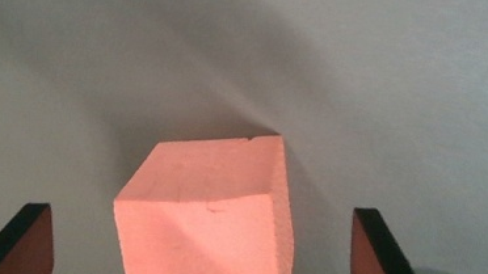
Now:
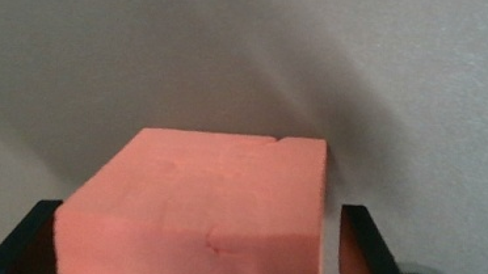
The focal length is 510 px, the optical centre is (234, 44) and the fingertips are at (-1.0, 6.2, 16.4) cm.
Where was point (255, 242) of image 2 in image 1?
[236, 202]
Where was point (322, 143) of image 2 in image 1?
[279, 138]
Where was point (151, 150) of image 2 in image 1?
[165, 157]
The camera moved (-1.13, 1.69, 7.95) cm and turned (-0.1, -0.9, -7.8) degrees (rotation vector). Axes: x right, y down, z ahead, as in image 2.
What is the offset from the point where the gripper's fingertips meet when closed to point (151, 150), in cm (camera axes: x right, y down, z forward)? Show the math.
Same point in image 1: (165, 157)
Lens distortion: small
With the camera's turn undone = (165, 157) rotated by (0.1, 0.9, 7.8) degrees = (159, 146)
Disparity in x = 159 - 151 = 8 px, too small to triangulate
Depth: about 15.0 cm
Right of the camera = (x - centre x) * depth / focal length = (151 - 234) * 15.0 / 510 = -2.4 cm
Down from the camera = (y - centre y) * depth / focal length = (150 - 44) * 15.0 / 510 = 3.1 cm
From the fingertips = (right, down, depth) - fingertips = (-2.4, 3.1, 15.0) - (-1.0, 6.2, 16.4) = (-1.4, -3.1, -1.4) cm
Between the fingers? no
